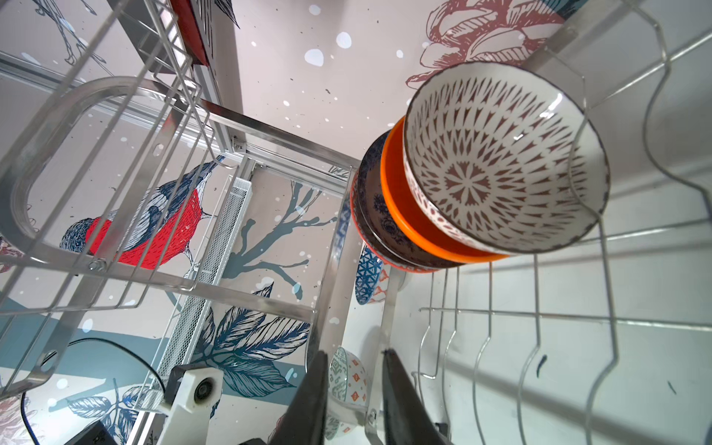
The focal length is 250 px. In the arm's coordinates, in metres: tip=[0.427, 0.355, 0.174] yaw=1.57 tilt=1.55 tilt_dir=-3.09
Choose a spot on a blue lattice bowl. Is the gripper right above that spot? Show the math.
Blue lattice bowl: at (365, 278)
Going straight down, the gripper lands at: (633, 442)
Offset right in the picture ~ -0.194 m
Offset up in the picture ~ 0.289 m
Picture right, in the arm's axes = (cos(yaw), sin(yaw)) = (cos(1.57), sin(1.57)) = (0.001, 1.000)
Picture up, in the arm's axes = (-sin(yaw), cos(yaw)) = (-1.000, 0.001)
Move = offset right * picture right + offset up * picture up = -0.194 * (0.001, 1.000) + 0.289 * (-1.000, 0.001) = (-0.289, -0.194) m
New position = tip + move = (0.427, 0.355) + (-0.289, -0.194) = (0.138, 0.161) m
Length of the move = sqrt((-0.289)**2 + (-0.194)**2) = 0.348 m
Lined up (within 0.02 m)? 0.348 >= 0.02, so no
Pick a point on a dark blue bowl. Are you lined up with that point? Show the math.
Dark blue bowl: at (379, 216)
Going straight down, the gripper lands at: (633, 442)
Offset right in the picture ~ 0.008 m, after correcting for the viewing angle (in raw pixels, the point is left of the landing spot)
Offset up in the picture ~ 0.106 m
Picture right, in the arm's axes = (cos(yaw), sin(yaw)) = (cos(1.57), sin(1.57)) = (0.001, 1.000)
Picture up, in the arm's axes = (-sin(yaw), cos(yaw)) = (-1.000, 0.001)
Move = offset right * picture right + offset up * picture up = 0.008 * (0.001, 1.000) + 0.106 * (-1.000, 0.001) = (-0.106, 0.008) m
New position = tip + move = (0.427, 0.355) + (-0.106, 0.008) = (0.321, 0.363) m
Length of the move = sqrt((-0.106)**2 + 0.008**2) = 0.106 m
Lined up (within 0.02 m)? 0.106 >= 0.02, so no
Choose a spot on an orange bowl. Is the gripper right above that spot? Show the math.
Orange bowl: at (393, 185)
Going straight down, the gripper lands at: (633, 442)
Offset right in the picture ~ 0.037 m, after correcting for the viewing angle (in raw pixels, the point is left of the landing spot)
Offset up in the picture ~ 0.092 m
Picture right, in the arm's axes = (cos(yaw), sin(yaw)) = (cos(1.57), sin(1.57)) = (0.001, 1.000)
Picture up, in the arm's axes = (-sin(yaw), cos(yaw)) = (-1.000, 0.001)
Move = offset right * picture right + offset up * picture up = 0.037 * (0.001, 1.000) + 0.092 * (-1.000, 0.001) = (-0.092, 0.037) m
New position = tip + move = (0.427, 0.355) + (-0.092, 0.037) = (0.335, 0.392) m
Length of the move = sqrt((-0.092)**2 + 0.037**2) = 0.099 m
Lined up (within 0.02 m)? 0.099 >= 0.02, so no
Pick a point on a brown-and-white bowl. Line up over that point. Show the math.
Brown-and-white bowl: at (501, 161)
Going straight down, the gripper lands at: (633, 442)
Offset right in the picture ~ 0.077 m, after correcting for the viewing angle (in raw pixels, the point is left of the landing spot)
Offset up in the picture ~ 0.118 m
Picture right, in the arm's axes = (cos(yaw), sin(yaw)) = (cos(1.57), sin(1.57)) = (0.001, 1.000)
Picture up, in the arm's axes = (-sin(yaw), cos(yaw)) = (-1.000, 0.001)
Move = offset right * picture right + offset up * picture up = 0.077 * (0.001, 1.000) + 0.118 * (-1.000, 0.001) = (-0.118, 0.077) m
New position = tip + move = (0.427, 0.355) + (-0.118, 0.077) = (0.309, 0.432) m
Length of the move = sqrt((-0.118)**2 + 0.077**2) = 0.141 m
Already lined up (within 0.02 m)? 0.141 >= 0.02, so no
